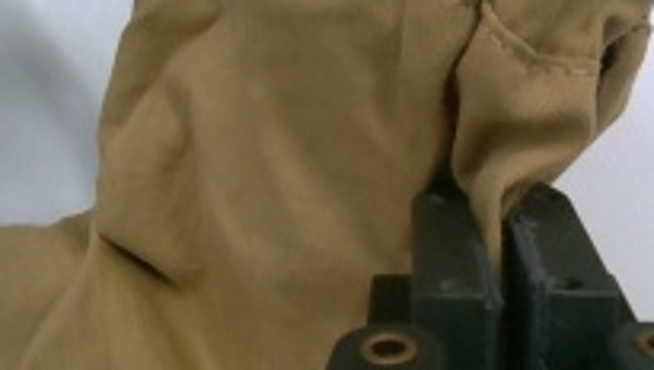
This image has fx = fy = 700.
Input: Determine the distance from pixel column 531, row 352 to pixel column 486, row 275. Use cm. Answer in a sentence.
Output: A string stretched from pixel column 531, row 352 to pixel column 486, row 275 would measure 1.0 centimeters.
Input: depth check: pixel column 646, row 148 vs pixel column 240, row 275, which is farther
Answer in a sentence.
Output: Comparing pixel column 646, row 148 with pixel column 240, row 275, the object at greater depth is pixel column 646, row 148.
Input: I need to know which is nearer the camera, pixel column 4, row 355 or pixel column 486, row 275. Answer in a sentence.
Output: In the depth comparison of pixel column 4, row 355 and pixel column 486, row 275, the closer one is pixel column 486, row 275.
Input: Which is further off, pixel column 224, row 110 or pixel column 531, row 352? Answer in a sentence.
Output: Comparing pixel column 531, row 352 and pixel column 224, row 110, the more distant object is pixel column 224, row 110.
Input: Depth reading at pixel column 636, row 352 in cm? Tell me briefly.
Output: The depth at pixel column 636, row 352 is 6.6 centimeters.
